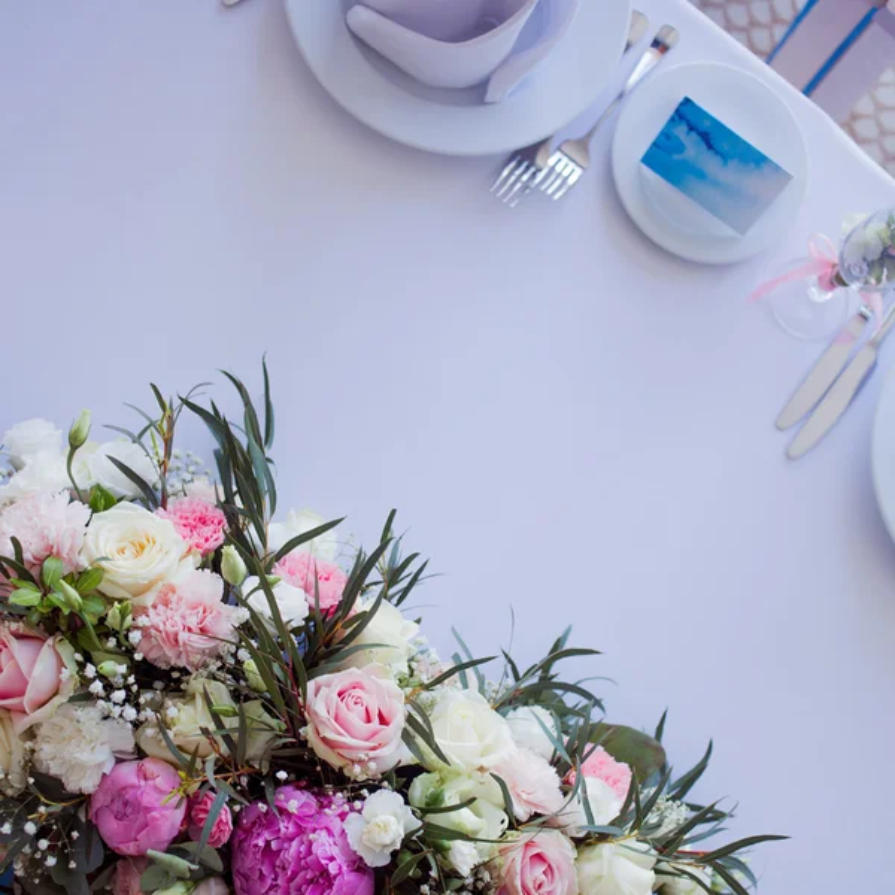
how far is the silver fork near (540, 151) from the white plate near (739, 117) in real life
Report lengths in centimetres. 17.4 cm
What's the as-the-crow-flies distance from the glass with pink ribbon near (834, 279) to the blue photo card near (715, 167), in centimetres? 14.6 cm
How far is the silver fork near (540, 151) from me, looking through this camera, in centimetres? 116.4 cm
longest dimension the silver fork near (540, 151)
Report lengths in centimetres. 19.4 cm
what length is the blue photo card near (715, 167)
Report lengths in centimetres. 10.7 cm
